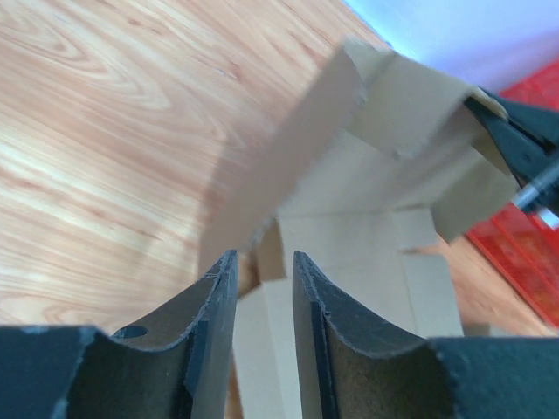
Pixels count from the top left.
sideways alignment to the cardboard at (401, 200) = Right: 171 millimetres.
